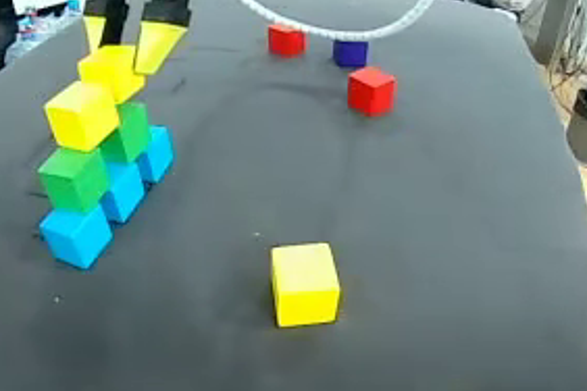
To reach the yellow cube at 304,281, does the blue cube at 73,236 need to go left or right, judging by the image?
right
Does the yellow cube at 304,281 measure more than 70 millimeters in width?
no
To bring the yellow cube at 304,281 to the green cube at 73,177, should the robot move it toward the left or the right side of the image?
left
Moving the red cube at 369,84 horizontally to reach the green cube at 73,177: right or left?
left
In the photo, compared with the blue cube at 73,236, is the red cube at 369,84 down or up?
up
